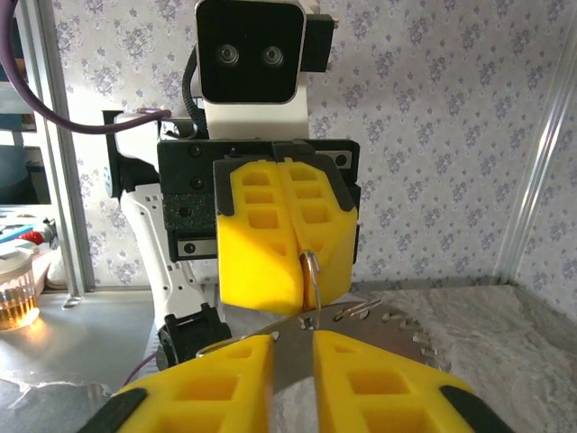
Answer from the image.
**Say the depth of the flat silver blade seen at (294, 350).
A. 27 mm B. 14 mm C. 54 mm D. 109 mm**
D

**For the fingers to point straight at the flat silver blade seen at (294, 350), how much horizontal and vertical travel is needed?**
right by 0 mm and down by 12 mm

